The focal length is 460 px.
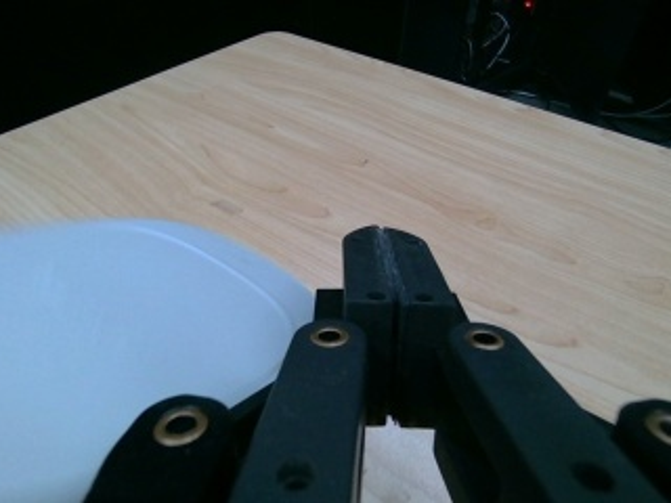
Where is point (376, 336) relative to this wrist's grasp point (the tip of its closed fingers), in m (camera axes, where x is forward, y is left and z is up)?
(-0.031, 0.003, -0.009)

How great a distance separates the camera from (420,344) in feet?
0.260

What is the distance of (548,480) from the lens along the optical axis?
1.80 inches

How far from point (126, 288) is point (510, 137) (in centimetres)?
31.7

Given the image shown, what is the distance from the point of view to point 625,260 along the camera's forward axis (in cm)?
27.8

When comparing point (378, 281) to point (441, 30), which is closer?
point (378, 281)

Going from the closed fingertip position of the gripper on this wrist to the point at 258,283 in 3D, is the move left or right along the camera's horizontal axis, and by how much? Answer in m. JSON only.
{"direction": "left", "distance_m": 0.056}

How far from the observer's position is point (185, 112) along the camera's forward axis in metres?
0.422

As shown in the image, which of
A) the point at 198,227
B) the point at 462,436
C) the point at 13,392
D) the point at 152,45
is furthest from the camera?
the point at 152,45

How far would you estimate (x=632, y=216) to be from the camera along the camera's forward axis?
30.8cm

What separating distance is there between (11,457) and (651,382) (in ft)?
0.975

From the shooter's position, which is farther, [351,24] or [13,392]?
[351,24]

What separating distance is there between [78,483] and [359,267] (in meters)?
0.175

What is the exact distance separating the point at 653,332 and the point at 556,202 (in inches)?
4.43

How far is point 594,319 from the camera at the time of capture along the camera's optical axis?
24.7cm

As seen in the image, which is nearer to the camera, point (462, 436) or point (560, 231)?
point (462, 436)

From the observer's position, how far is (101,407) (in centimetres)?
21.6

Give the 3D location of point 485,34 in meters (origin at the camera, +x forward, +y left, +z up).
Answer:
(1.536, -0.512, 0.740)

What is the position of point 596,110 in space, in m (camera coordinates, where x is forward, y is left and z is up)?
(1.320, -0.769, 0.417)

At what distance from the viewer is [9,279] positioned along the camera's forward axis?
0.882ft

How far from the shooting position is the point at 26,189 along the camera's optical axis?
0.341 m

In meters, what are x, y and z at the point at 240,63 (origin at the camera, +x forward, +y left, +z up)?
(0.496, 0.103, 0.204)

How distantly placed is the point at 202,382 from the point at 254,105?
28.7 centimetres

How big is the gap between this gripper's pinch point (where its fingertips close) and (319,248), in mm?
181

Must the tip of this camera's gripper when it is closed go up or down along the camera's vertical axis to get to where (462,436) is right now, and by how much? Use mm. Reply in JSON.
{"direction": "down", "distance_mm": 22}

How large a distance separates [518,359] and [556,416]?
0.49 inches

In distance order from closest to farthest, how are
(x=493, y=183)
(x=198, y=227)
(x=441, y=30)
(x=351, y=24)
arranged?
(x=198, y=227) < (x=493, y=183) < (x=351, y=24) < (x=441, y=30)
